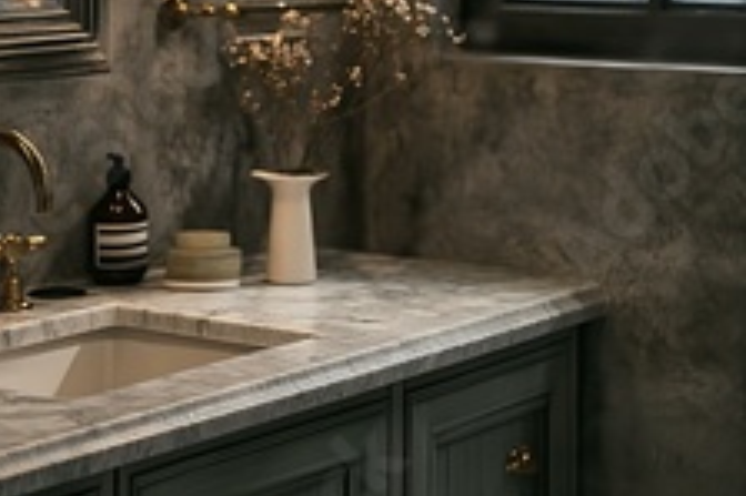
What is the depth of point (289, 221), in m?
2.752
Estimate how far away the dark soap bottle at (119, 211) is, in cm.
264.1
